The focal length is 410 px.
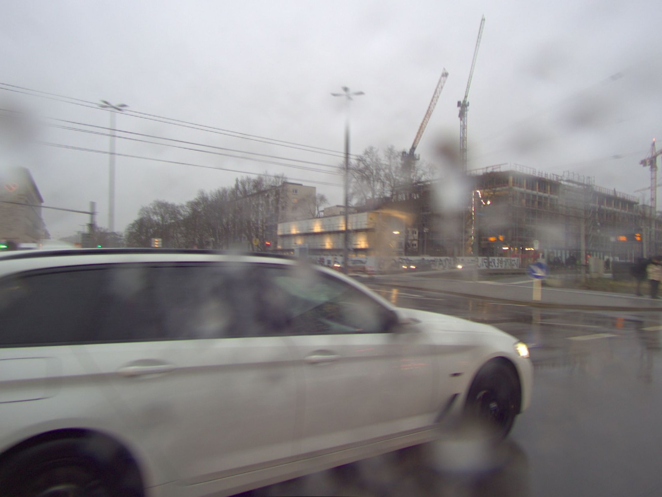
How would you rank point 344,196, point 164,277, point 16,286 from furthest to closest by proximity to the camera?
point 344,196 > point 164,277 > point 16,286

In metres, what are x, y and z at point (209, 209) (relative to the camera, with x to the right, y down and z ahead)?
(-15.99, -4.94, 52.78)

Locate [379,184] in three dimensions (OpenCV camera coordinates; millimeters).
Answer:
(3532, -4560, 30603)

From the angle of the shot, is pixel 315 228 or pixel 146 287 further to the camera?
pixel 315 228

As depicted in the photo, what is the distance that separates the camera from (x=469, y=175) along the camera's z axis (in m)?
73.3

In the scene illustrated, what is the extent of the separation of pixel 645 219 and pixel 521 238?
73.8ft

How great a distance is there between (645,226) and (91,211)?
46.6m

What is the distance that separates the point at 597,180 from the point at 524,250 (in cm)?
295

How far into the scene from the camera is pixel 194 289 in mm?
2240

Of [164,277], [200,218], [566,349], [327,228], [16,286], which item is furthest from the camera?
[327,228]

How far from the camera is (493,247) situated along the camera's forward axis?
14720 mm

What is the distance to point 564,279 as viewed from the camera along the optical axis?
13.8m

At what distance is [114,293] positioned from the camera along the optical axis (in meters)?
2.12

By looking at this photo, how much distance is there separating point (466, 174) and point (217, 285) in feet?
261

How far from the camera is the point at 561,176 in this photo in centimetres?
1380

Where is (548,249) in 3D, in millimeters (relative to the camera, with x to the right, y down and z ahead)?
(7267, 44, 14006)

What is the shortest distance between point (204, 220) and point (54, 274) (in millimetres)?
52952

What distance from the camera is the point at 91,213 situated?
38.8 m

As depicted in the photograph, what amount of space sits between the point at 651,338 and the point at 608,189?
8374mm

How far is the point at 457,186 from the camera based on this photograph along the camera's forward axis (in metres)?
72.9

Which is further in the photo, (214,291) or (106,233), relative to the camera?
(106,233)

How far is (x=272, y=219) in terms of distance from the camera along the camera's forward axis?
153ft

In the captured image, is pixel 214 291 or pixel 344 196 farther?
pixel 344 196
